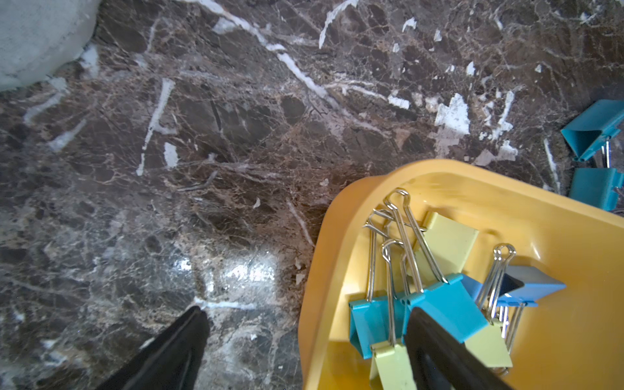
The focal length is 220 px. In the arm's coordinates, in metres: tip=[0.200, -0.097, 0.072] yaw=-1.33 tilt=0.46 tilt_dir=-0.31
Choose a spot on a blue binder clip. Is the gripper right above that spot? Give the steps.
Blue binder clip: at (443, 299)
Spot straight below the gripper: (306, 317)
Offset right in the image ~ 0.094 m
Offset up in the image ~ -0.017 m, ignoring height (the point only appears above the landing spot because of the viewpoint)
Image right, in the arm's axes = (cos(yaw), sin(yaw)) = (cos(-1.33), sin(-1.33)) = (0.238, -0.971)
Image up, in the arm's axes = (-sin(yaw), cos(yaw)) = (0.971, 0.238)
Move = offset right * image right + offset up * image up = 0.094 * (0.238, -0.971) + (-0.017) * (0.971, 0.238) = (0.006, -0.095) m
Target = tip + move = (0.200, -0.097) + (0.006, -0.095) = (0.206, -0.192) m
Length of the move = sqrt(0.006**2 + (-0.095)**2) = 0.095 m
Lined up (within 0.02 m)? 0.095 >= 0.02, so no
